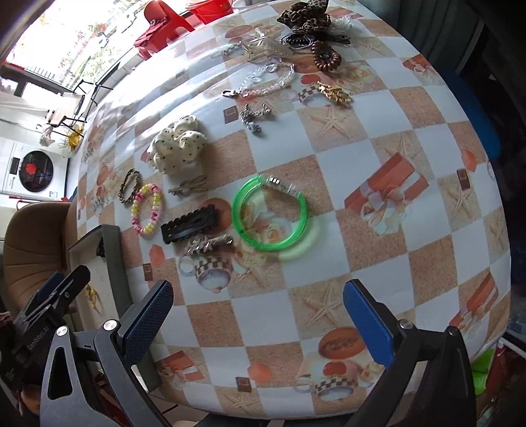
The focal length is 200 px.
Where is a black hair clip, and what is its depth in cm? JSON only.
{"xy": [201, 220], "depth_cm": 23.1}
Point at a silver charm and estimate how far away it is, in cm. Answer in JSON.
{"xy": [203, 245], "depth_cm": 22.4}
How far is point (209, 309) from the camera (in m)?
0.227
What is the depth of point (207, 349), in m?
0.224
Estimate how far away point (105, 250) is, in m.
0.250
